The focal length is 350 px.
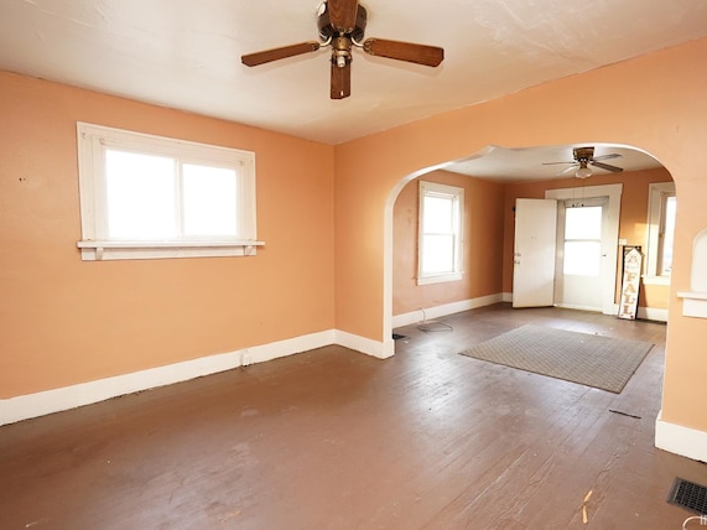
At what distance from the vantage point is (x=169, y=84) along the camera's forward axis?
8.17ft

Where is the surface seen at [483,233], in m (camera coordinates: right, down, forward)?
(2.45, -0.60, 6.69)

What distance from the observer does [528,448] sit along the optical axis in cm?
221

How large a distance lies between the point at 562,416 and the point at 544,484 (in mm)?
897

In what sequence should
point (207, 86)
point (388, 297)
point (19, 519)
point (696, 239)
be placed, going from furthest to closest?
point (388, 297) > point (207, 86) > point (696, 239) > point (19, 519)

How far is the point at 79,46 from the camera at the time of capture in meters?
1.98

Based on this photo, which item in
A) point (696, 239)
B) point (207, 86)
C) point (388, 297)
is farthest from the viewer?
point (388, 297)

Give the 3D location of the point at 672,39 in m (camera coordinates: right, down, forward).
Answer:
(1.79, -1.27, 2.02)

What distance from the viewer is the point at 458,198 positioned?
19.7 feet

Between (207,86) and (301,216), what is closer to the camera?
(207,86)

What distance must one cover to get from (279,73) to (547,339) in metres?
4.28

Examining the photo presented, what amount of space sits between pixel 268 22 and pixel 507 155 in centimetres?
371

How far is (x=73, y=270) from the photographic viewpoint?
2568 mm

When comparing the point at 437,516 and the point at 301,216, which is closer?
the point at 437,516

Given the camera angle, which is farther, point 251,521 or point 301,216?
point 301,216

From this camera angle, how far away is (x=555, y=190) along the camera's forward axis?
6.55 m

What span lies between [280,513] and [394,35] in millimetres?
2558

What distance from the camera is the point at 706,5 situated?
68.4 inches

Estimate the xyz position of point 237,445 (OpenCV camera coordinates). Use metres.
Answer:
(-0.75, 1.15, 2.20)

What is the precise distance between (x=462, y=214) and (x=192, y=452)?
5.27 metres

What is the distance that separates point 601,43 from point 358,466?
2.81 metres

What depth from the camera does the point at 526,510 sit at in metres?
1.70

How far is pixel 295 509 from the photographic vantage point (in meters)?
1.68
